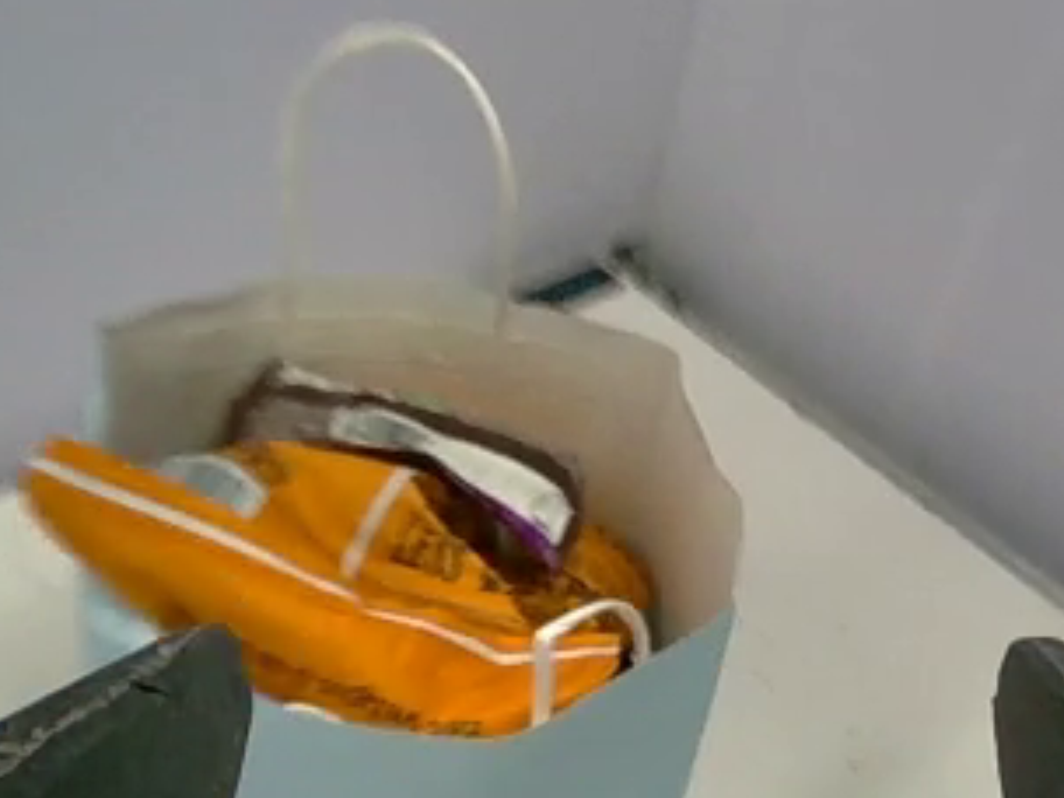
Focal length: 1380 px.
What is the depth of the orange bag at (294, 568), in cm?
36.3
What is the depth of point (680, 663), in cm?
40.4
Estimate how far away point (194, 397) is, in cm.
45.9
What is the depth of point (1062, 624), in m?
0.80
